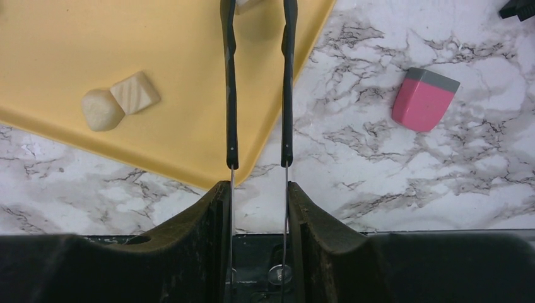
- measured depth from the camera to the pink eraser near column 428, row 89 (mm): 237
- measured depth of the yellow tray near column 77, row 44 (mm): 201
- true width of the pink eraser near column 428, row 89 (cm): 4
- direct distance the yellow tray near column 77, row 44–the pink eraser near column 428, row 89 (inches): 11
